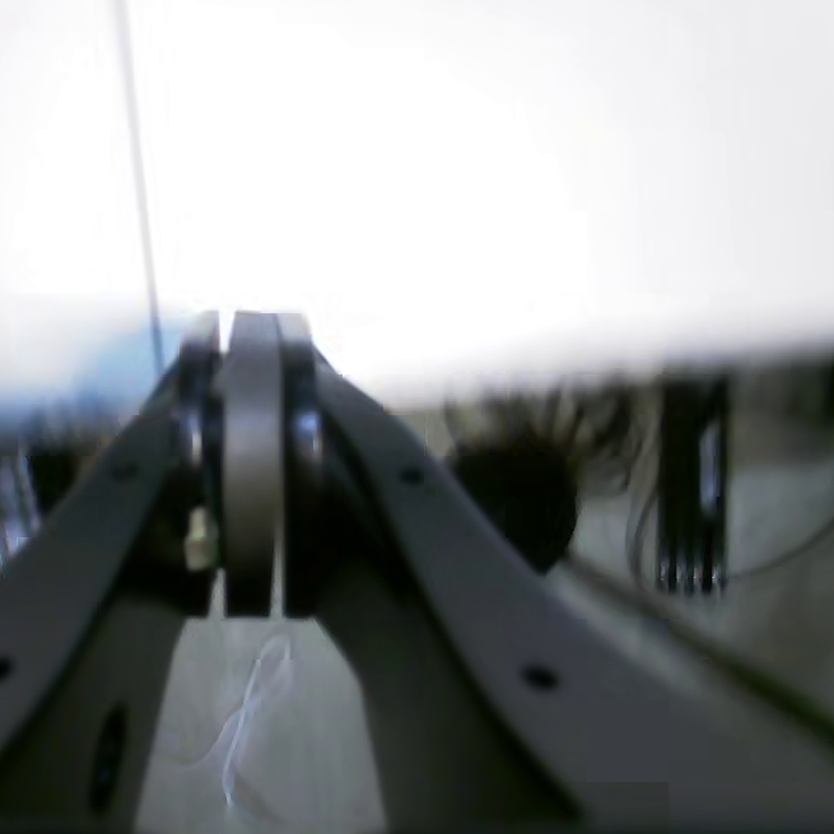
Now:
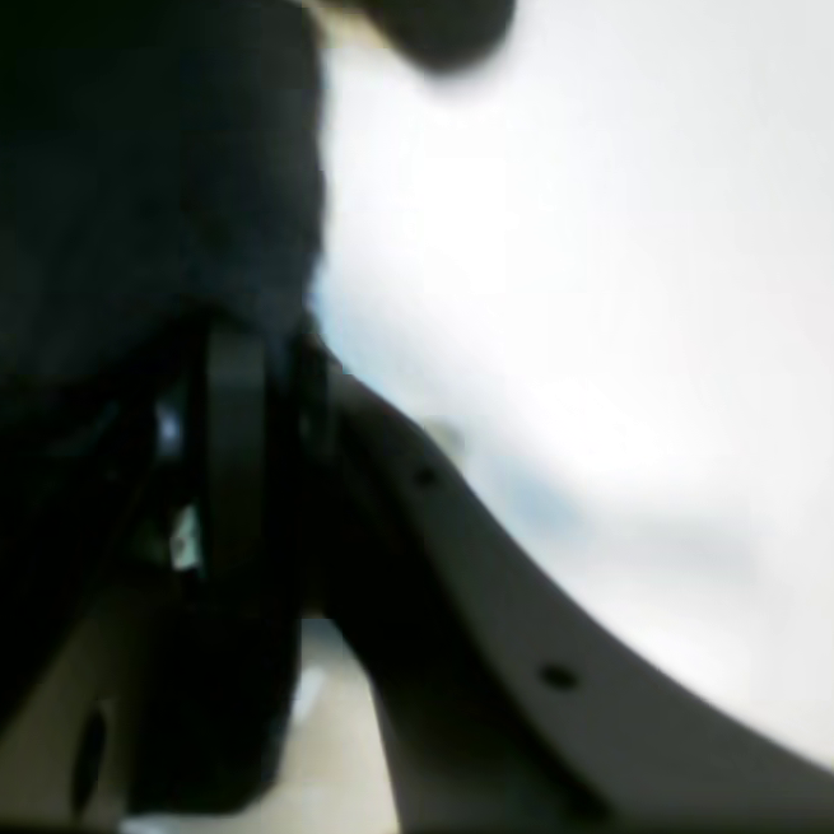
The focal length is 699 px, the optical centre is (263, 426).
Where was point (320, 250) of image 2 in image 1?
out of view
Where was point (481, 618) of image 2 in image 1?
on the gripper
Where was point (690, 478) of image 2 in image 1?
out of view
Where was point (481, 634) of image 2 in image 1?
on the gripper
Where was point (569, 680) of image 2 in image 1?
on the gripper
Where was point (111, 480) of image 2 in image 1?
on the gripper
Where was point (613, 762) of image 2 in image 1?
on the gripper
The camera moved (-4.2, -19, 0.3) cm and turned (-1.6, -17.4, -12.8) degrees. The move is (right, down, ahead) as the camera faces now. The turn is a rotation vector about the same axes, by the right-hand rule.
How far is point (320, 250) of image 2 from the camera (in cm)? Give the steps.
Match in image 1: out of view, so can't triangulate
Depth ~ 10.3 cm
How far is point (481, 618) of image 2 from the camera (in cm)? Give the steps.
Match in image 1: it moves with the camera, so can't triangulate
Depth ~ 6.2 cm
